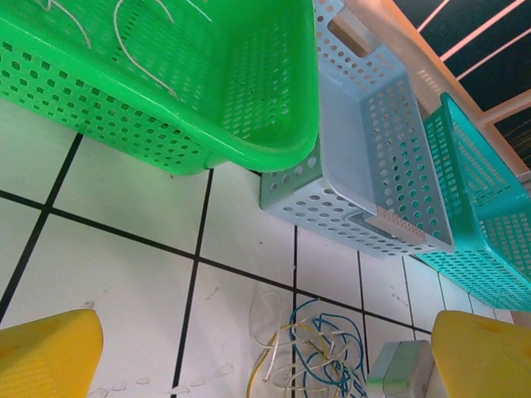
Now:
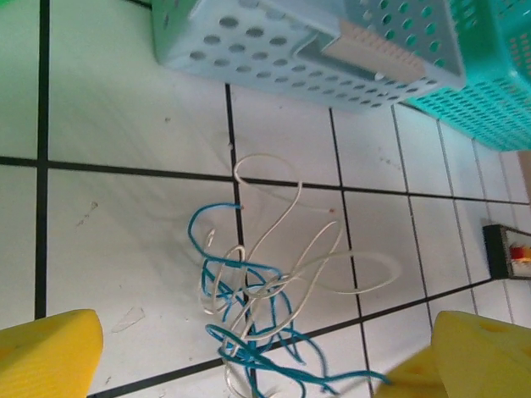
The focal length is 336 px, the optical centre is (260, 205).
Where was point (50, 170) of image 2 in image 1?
[199, 263]
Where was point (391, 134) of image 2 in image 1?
[401, 277]
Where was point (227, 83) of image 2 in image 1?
[296, 225]
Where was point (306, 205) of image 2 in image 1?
[338, 318]
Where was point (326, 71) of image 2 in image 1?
[362, 229]
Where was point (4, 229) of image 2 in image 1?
[173, 292]
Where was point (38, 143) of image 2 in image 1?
[196, 246]
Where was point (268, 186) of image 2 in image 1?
[314, 299]
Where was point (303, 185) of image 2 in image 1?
[337, 303]
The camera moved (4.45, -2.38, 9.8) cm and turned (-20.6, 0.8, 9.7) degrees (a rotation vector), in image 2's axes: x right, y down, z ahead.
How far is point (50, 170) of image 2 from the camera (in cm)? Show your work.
Match in image 1: (199, 263)
Lens distortion: small
With the camera's turn undone = (199, 263) rotated by (20.6, -0.8, -9.7) degrees = (195, 151)
Parallax in x = 195 - 50 = 145 px
Pixels from centre = 195 - 260 = -65 px
Depth = (focal length * move right - pixels from centre * move ahead) / parallax = (336 * 4.45 - (-65) * 9.8) / 145 = (1495.2 - (-637)) / 145 = 2132.2 / 145 = 14.7 cm
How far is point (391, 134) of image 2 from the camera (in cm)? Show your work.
Match in image 1: (401, 277)
Lens distortion: small
With the camera's turn undone = (401, 277) rotated by (20.6, -0.8, -9.7) degrees = (395, 131)
Parallax in x = 395 - 391 = 4 px, too small to triangulate
Depth by eye ≈ 32.7 cm
